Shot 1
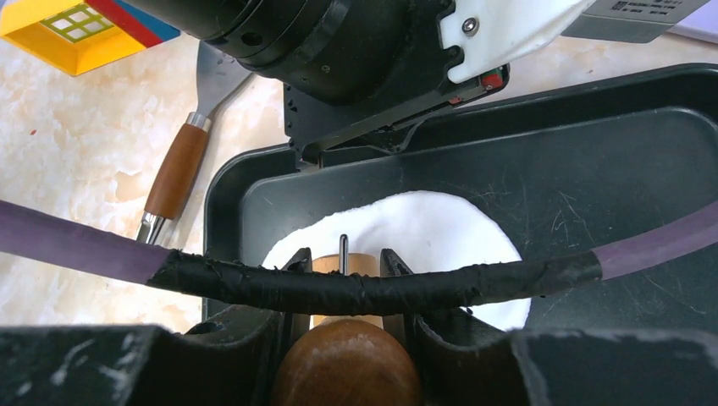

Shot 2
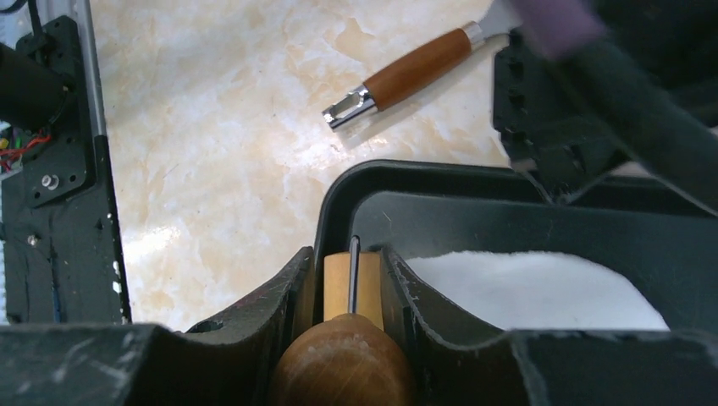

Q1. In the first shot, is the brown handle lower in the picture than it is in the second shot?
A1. yes

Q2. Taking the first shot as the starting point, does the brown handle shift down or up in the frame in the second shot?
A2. up

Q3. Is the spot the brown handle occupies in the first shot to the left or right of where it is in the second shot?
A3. left

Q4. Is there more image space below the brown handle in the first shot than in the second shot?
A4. no

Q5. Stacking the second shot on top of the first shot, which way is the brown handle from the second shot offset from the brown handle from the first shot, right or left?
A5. right

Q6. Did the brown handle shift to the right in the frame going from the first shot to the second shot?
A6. yes

